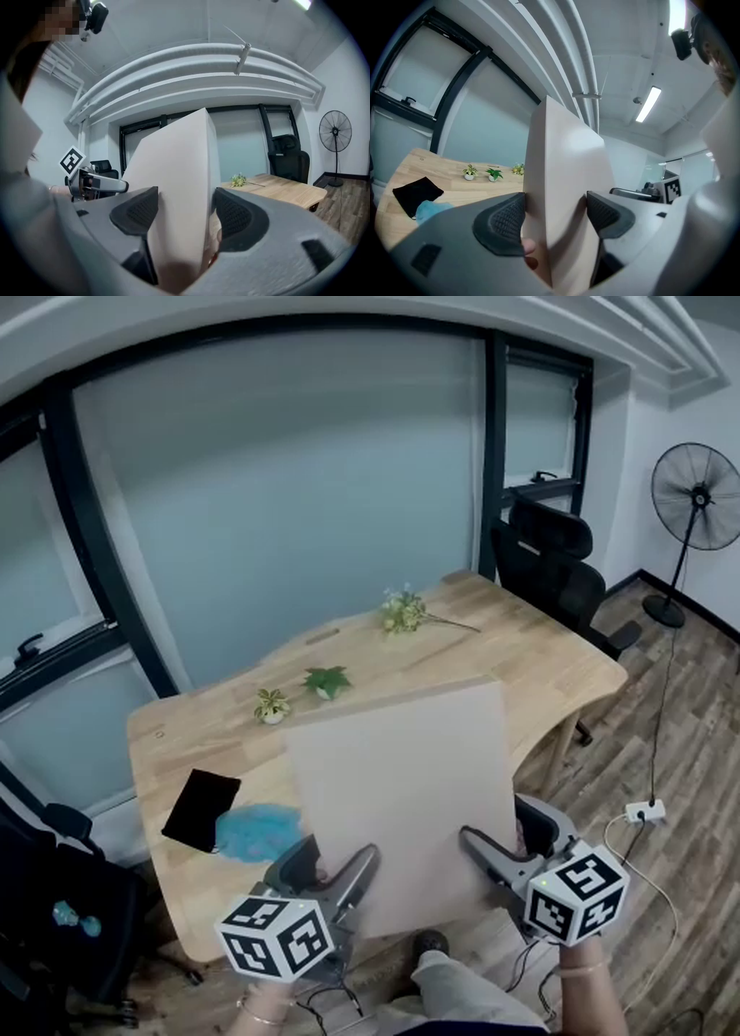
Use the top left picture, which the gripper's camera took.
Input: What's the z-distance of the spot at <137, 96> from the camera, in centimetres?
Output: It's about 105.7 centimetres away.
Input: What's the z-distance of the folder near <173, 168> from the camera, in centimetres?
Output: It's about 10.8 centimetres away.
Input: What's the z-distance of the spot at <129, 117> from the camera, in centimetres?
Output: It's about 120.6 centimetres away.
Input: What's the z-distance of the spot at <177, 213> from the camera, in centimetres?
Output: It's about 7.5 centimetres away.
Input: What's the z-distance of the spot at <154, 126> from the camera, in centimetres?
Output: It's about 137.9 centimetres away.
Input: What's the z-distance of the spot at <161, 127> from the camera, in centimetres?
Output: It's about 131.9 centimetres away.
